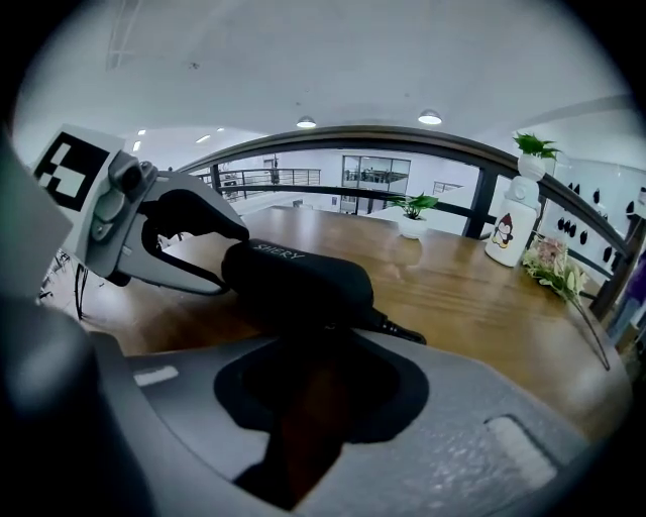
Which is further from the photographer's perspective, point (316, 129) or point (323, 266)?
point (316, 129)

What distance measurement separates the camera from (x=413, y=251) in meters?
0.247

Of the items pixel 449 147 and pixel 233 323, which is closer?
pixel 233 323

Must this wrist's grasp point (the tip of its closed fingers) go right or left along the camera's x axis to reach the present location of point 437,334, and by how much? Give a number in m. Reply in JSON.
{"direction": "right", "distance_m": 0.113}

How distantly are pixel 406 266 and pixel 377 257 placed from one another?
4.6 cm

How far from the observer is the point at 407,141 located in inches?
14.91

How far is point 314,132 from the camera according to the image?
1.549 feet

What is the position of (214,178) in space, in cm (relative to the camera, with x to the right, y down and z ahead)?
(-71.5, -48.4, 81.6)

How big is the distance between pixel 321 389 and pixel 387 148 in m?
0.588

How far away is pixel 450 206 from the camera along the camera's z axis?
42.5cm

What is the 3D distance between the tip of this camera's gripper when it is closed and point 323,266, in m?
0.043

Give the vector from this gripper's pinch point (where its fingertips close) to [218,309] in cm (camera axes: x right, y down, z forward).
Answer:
(-10.3, 0.8, 2.9)

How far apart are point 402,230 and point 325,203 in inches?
234.55

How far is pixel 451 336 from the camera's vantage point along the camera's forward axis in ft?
0.350

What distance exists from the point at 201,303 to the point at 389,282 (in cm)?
22.5

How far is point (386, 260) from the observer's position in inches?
8.84

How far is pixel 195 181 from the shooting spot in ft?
0.382

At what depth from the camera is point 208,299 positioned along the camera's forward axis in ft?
0.480

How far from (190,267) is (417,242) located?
35.0 centimetres

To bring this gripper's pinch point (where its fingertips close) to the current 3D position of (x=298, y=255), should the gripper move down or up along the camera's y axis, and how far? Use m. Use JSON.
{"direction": "up", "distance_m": 0.050}

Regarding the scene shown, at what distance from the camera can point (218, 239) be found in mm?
289

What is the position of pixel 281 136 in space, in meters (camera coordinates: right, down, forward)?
(-0.174, -0.472, 0.525)

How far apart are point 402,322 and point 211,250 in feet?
1.031

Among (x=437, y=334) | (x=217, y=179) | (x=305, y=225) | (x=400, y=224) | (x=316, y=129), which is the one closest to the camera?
(x=437, y=334)

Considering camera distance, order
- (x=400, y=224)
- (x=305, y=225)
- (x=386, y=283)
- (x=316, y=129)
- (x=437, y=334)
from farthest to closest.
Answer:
(x=316, y=129) > (x=305, y=225) > (x=400, y=224) > (x=386, y=283) > (x=437, y=334)

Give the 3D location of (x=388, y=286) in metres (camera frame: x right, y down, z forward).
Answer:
(0.078, 0.042, 0.174)

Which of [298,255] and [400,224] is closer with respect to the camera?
[298,255]
